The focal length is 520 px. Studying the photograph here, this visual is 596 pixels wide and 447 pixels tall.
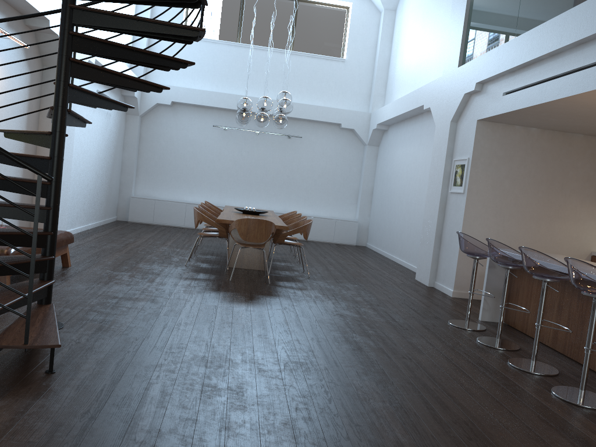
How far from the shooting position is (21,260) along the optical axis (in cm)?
363

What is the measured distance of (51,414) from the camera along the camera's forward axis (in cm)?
262

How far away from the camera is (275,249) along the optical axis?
33.8 ft

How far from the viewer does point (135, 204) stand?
1232cm

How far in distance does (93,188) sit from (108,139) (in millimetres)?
1286

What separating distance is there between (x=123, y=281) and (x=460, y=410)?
3980mm

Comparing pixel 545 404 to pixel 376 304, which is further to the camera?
pixel 376 304

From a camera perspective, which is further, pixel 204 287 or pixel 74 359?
pixel 204 287

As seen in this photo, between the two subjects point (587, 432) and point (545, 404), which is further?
point (545, 404)

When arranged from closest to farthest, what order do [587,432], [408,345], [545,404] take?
[587,432], [545,404], [408,345]

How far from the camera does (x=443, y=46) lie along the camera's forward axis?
9.27m

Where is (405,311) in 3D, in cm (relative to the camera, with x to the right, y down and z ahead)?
(126, 102, 604)

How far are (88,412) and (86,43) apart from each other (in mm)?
2671

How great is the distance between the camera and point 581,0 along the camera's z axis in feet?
16.5

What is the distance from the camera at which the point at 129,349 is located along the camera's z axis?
145 inches

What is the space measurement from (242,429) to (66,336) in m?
1.83

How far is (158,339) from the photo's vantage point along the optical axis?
398cm

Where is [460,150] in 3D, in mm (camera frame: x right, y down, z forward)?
(2390, -1073, 7583)

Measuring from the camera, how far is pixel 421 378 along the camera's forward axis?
12.4ft

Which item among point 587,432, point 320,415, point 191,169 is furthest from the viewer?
point 191,169

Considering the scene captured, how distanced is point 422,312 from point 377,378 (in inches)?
99.6

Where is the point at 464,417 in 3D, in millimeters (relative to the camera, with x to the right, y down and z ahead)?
(1024, 1196, 3181)

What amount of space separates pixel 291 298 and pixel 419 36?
715 cm
